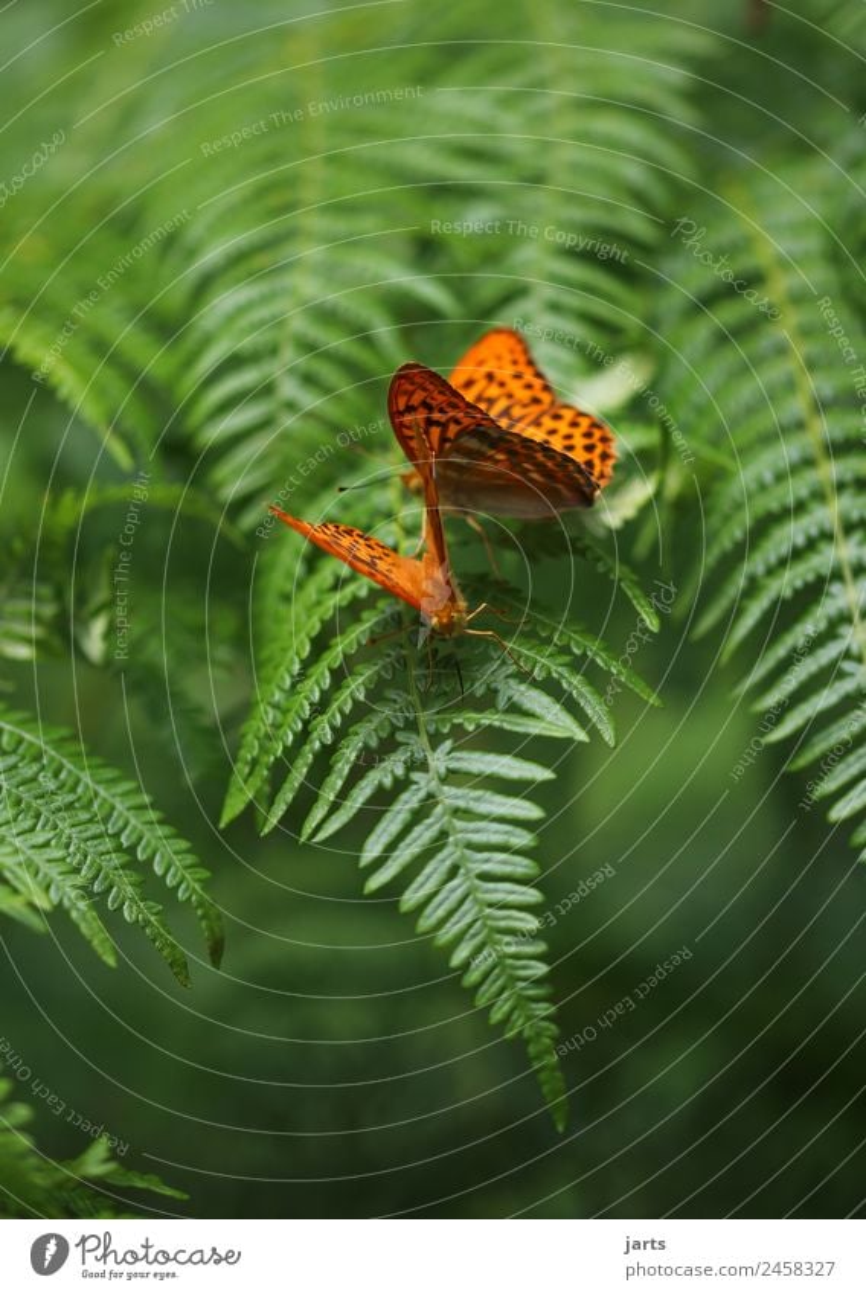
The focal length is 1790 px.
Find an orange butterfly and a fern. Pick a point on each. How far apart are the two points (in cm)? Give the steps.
Orange butterfly: at (395, 567), depth ≈ 33.7 cm
Fern: at (429, 765), depth ≈ 33.2 cm
Gap across the image ≈ 3.7 cm
Depth gap = 33.7 - 33.2 = 0.5 cm
Straight-line distance = √(gap across the image² + depth gap²) = √(3.7² + 0.5²) = 3.7 cm
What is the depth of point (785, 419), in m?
0.40
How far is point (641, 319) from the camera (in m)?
0.44
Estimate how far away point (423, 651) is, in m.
0.34
